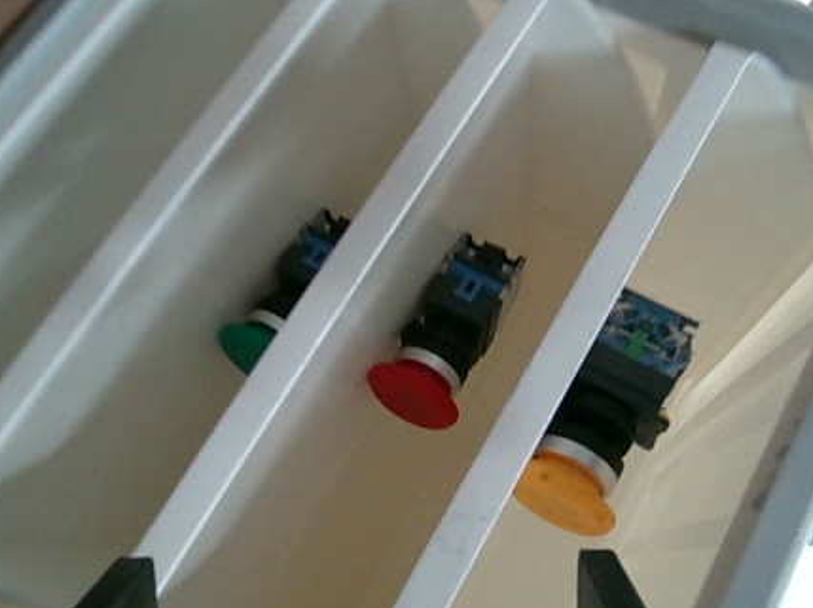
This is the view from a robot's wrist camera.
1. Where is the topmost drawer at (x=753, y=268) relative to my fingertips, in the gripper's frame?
15.9 centimetres to the right, then 6.0 centimetres up, then 16.7 centimetres forward
